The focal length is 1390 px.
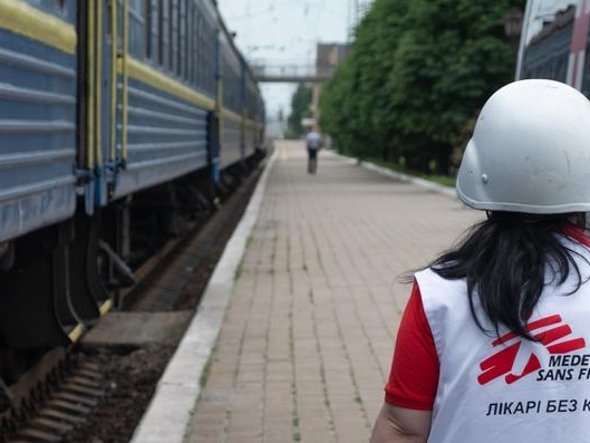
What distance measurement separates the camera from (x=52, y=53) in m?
6.31

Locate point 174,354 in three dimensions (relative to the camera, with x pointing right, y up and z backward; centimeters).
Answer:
(-80, -89, -922)

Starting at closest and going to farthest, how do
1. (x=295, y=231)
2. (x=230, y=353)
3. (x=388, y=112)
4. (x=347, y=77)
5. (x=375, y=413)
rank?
(x=375, y=413), (x=230, y=353), (x=295, y=231), (x=388, y=112), (x=347, y=77)

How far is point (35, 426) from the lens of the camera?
7.49 meters

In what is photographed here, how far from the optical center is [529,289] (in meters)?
2.24

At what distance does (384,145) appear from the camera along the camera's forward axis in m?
46.2

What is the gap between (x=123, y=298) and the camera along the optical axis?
484 inches

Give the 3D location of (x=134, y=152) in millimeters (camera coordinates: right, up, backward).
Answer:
(-1093, 471, -9438)

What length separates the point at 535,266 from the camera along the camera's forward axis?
2.27 meters

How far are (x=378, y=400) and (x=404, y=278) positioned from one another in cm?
504

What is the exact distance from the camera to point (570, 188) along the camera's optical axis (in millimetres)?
2304

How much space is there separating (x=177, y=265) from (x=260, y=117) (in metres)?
33.4

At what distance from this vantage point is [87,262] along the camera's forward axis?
27.5 feet

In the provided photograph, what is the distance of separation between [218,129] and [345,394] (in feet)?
41.5

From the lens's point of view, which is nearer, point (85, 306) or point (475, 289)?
point (475, 289)

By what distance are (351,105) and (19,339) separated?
166ft

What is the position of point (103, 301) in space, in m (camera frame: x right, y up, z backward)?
(-1.22, -0.51, -8.75)

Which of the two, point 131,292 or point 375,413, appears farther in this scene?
point 131,292

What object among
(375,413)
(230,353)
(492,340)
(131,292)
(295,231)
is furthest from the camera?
(295,231)

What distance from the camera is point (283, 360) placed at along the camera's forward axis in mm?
9038

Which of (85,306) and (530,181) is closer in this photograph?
(530,181)

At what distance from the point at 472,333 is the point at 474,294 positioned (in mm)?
67

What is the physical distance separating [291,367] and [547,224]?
21.4 feet
